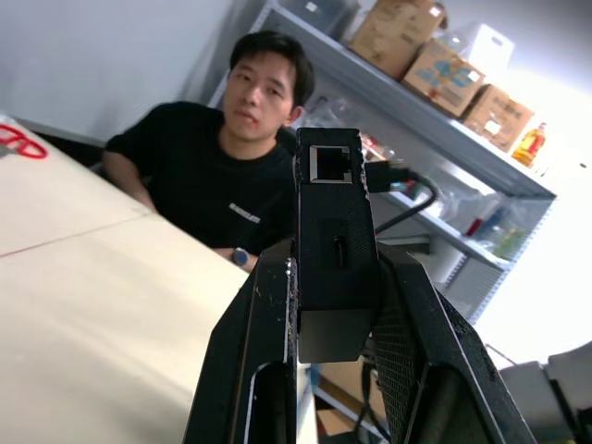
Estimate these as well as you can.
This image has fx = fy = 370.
For this photo, is the person at (231, 176) or the box at (334, 260) closer to the camera?
The box
The surface at (192, 155) — depth? A rough figure will do.
87 centimeters
Checking: how far is the surface at (259, 298) from my camera right now? A rough figure will do.
7 centimeters
Please tell me the depth of the surface at (151, 119) as seen from the camera. A rough figure will do.
90 centimeters
Length of the straight line joining the person at (231, 176) and the box at (334, 260)? A rough figure will do.
82 centimeters
Find the distance between the surface at (431, 90) and the camera. A rough figure will do.
139 centimeters
